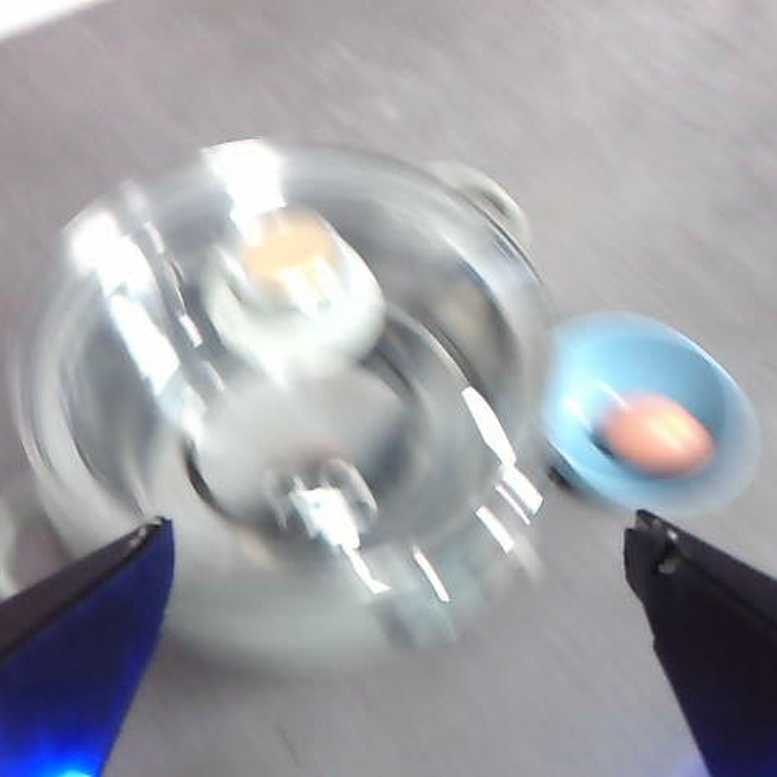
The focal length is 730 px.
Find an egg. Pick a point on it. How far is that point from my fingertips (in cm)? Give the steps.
Where the fingertips would meet: pixel (403, 537), depth ~ 13.3 cm
Egg: pixel (648, 429), depth ~ 43.1 cm
Ahead = object depth - fingertip depth = 43.1 - 13.3 = 29.8 cm
Right of the fingertips ~ 14.3 cm
Down from the fingertips ~ -0.3 cm
Total distance = sqrt(ahead**2 + right**2 + down**2) = sqrt(29.8**2 + 14.3**2 + (-0.3)**2) = 33.1 cm
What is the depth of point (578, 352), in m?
0.445
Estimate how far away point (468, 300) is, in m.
0.405
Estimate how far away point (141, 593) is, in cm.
10.0
